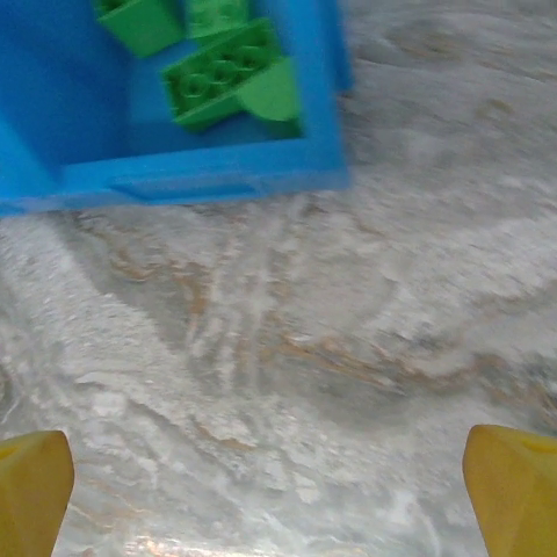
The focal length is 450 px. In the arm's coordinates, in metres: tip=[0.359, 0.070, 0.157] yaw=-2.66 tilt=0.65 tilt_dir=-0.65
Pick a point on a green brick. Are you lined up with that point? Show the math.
Green brick: at (147, 26)
Where the gripper would land if lowered vertically: (356, 386)
Gap right in the picture ≈ -0.099 m
Gap up in the picture ≈ 0.197 m
Picture right, in the arm's axes = (cos(yaw), sin(yaw)) = (cos(-2.66), sin(-2.66)) = (-0.886, -0.463)
Picture up, in the arm's axes = (-sin(yaw), cos(yaw)) = (0.463, -0.886)
Move = gap right * picture right + gap up * picture up = -0.099 * (-0.886, -0.463) + 0.197 * (0.463, -0.886) = (0.179, -0.129) m
New position = tip + move = (0.359, 0.070) + (0.179, -0.129) = (0.538, -0.059) m
Distance to move = sqrt(0.179^2 + (-0.129)^2) = 0.221 m
Lined up (within 0.02 m)? 0.221 >= 0.02, so no
